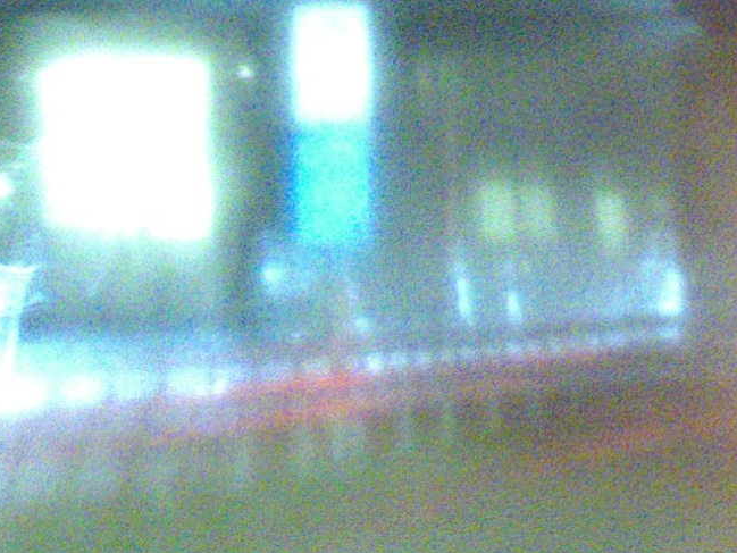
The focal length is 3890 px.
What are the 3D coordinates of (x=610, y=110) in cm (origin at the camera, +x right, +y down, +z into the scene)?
(184, -125, 2955)

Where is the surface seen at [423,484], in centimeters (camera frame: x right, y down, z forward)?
(37, 141, 2659)

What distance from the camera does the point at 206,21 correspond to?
96.8 feet

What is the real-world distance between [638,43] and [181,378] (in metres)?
4.28

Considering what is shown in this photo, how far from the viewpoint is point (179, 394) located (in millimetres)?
29416

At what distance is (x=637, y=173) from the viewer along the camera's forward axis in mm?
29338

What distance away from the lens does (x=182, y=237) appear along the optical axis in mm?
29512

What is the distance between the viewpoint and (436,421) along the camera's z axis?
29.5 metres

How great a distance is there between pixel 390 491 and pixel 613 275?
4.40 meters

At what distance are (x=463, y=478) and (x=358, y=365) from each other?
308 cm

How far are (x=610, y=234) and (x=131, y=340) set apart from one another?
3.71 m

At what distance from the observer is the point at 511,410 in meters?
29.5

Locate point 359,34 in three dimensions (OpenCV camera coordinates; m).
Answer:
(-0.07, -1.82, 29.52)

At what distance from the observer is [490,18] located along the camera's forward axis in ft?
96.3

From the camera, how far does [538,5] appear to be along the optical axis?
29237 millimetres

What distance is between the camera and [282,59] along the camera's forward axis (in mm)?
29531
